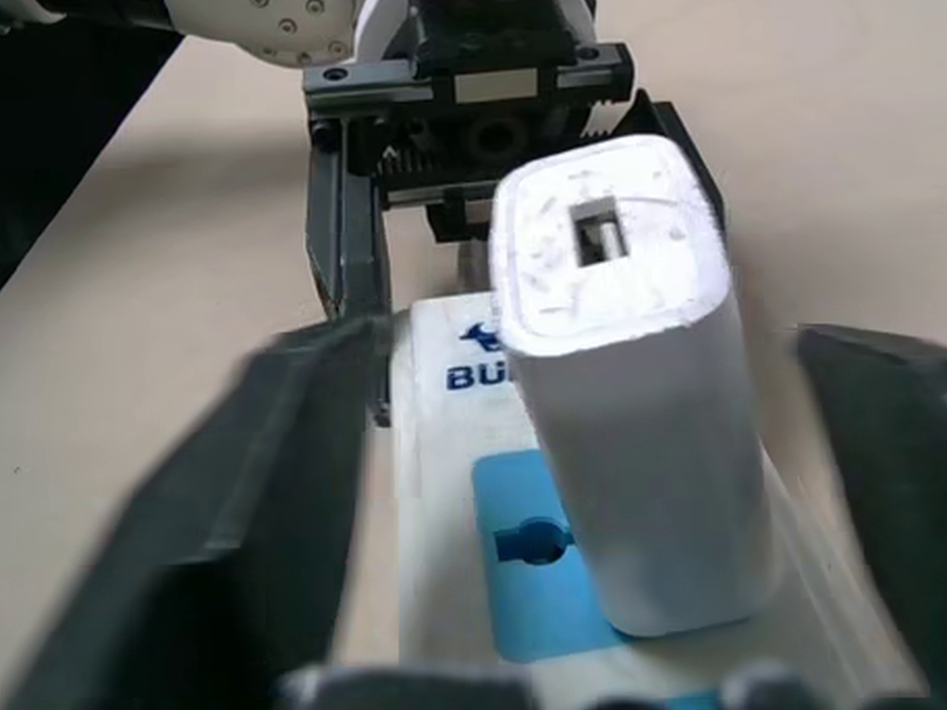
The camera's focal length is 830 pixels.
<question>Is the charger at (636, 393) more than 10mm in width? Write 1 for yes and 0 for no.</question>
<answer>1</answer>
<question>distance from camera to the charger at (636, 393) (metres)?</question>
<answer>0.079m.</answer>
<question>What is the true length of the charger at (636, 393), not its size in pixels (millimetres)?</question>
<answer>57mm.</answer>
